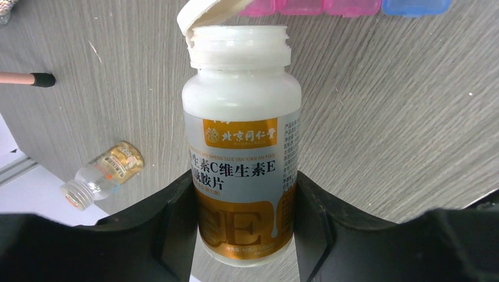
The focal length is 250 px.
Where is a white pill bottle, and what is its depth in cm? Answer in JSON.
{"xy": [241, 94], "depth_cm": 8.6}
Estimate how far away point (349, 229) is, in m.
0.06
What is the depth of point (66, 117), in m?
0.41
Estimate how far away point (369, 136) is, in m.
0.19
